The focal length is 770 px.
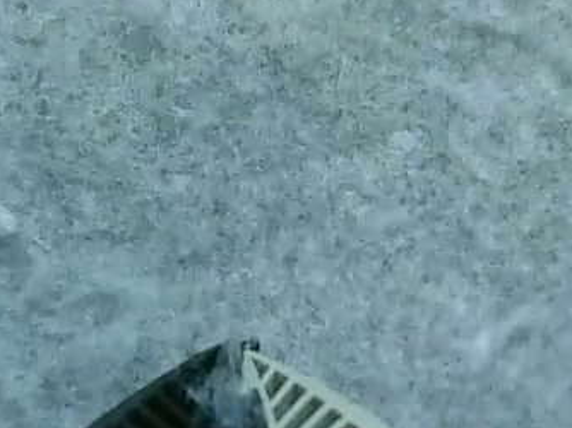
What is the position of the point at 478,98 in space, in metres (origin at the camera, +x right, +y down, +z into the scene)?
(0.036, -0.021, 0.144)

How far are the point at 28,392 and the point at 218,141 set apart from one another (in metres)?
0.056

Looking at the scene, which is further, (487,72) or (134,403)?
(487,72)

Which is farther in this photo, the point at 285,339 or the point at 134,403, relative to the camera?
the point at 285,339

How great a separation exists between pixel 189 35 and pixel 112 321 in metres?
0.054

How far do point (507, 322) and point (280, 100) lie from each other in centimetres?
5.7

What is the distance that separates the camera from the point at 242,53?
0.475 feet

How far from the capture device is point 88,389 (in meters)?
0.135

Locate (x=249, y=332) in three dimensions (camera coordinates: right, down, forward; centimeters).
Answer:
(-0.7, 2.1, 13.6)

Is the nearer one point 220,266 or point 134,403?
point 134,403

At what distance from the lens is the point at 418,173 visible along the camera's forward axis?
0.141 meters

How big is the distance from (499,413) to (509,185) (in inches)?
1.59

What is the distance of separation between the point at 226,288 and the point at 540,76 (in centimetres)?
7.0

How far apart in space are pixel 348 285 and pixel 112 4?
0.068 meters

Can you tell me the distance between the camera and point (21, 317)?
13.7cm

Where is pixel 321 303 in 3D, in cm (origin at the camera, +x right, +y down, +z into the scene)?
(0.6, 1.6, 13.6)

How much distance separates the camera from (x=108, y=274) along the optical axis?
139 mm

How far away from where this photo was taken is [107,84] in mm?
144

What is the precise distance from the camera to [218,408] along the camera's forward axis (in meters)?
0.118

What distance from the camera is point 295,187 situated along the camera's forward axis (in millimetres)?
140

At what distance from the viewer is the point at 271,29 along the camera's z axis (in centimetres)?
14.6
